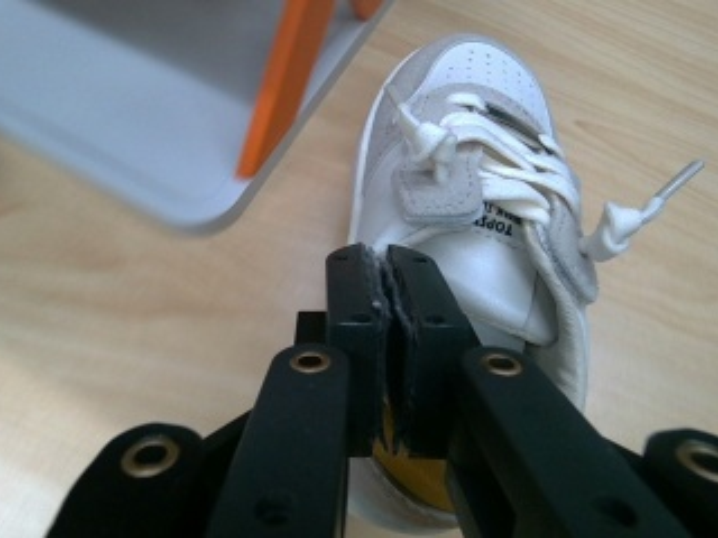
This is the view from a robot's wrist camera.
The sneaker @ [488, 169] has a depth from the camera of 135 mm.
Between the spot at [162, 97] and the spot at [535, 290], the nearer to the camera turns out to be the spot at [535, 290].
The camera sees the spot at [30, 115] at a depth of 202 mm.
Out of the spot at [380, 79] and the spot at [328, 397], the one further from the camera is the spot at [380, 79].
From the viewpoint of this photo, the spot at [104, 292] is 187 mm away.
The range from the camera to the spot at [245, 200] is 204 mm.
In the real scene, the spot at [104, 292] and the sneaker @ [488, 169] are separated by 150 mm, point to point.
